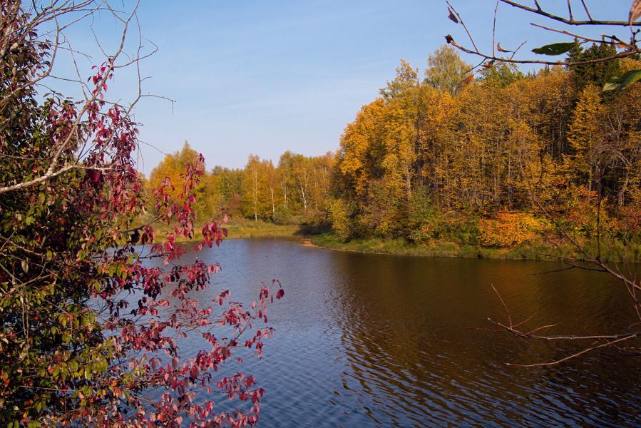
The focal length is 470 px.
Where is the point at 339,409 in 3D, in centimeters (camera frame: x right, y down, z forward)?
(50, 503, 1219)

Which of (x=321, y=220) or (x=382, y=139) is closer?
(x=382, y=139)

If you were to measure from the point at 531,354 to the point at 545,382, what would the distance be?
2103 mm

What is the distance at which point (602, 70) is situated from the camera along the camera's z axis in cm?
3466

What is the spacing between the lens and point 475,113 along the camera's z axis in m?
40.5

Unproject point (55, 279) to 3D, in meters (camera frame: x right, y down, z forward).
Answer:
(-2.58, 0.64, 4.60)

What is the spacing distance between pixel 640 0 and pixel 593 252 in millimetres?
31539

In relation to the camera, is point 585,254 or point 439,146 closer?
point 585,254

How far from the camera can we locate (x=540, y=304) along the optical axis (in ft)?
68.4

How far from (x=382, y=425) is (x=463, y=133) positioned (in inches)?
1335

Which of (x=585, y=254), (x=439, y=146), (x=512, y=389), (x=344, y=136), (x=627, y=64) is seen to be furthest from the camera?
(x=344, y=136)

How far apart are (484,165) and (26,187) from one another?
1534 inches

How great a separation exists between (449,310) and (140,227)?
17.9 m

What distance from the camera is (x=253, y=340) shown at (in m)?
5.76

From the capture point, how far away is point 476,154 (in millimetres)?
39469

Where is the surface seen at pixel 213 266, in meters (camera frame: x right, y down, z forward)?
(-1.33, 0.65, 5.88)

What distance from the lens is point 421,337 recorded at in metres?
17.5

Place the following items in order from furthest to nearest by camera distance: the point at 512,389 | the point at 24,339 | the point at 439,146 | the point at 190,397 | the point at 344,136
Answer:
1. the point at 344,136
2. the point at 439,146
3. the point at 512,389
4. the point at 190,397
5. the point at 24,339

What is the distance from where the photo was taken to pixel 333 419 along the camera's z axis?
38.2 feet

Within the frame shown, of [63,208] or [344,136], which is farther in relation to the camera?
[344,136]

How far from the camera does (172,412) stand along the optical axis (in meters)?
4.98

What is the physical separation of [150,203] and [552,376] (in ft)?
42.8

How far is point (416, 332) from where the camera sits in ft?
59.4
